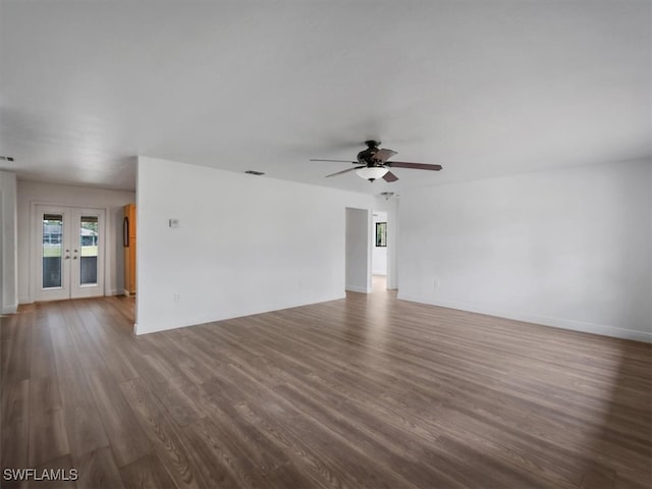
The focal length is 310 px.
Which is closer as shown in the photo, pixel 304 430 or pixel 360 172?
pixel 304 430

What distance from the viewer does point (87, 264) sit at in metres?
7.17

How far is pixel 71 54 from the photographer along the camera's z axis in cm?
196

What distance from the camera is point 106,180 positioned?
6.28m

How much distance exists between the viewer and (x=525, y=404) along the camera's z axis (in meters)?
2.58

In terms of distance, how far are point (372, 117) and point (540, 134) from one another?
6.42 feet

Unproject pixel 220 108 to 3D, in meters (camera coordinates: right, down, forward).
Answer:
(-0.94, -1.21, 2.75)

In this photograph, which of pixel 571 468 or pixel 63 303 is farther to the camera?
pixel 63 303

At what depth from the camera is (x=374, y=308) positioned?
6.25 m

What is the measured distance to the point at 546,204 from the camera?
504cm

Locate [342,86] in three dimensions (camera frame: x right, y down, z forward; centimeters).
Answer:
(13, -119, 232)

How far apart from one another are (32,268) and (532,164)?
9.53 m

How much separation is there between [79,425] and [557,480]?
124 inches

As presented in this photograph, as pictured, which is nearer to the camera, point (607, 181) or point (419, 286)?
point (607, 181)

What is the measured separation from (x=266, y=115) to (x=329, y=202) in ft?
13.4

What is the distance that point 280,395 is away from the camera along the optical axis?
2.69 meters

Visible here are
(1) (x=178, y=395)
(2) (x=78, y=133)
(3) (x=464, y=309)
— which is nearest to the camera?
(1) (x=178, y=395)

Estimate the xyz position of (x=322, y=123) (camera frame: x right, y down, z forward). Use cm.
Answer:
(-4, -119, 304)

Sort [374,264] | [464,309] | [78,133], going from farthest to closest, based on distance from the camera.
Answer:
[374,264]
[464,309]
[78,133]

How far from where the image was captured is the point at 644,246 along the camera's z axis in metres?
4.25

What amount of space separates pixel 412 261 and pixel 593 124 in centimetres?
423

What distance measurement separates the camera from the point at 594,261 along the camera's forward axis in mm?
4621

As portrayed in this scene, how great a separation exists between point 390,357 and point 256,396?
164 cm
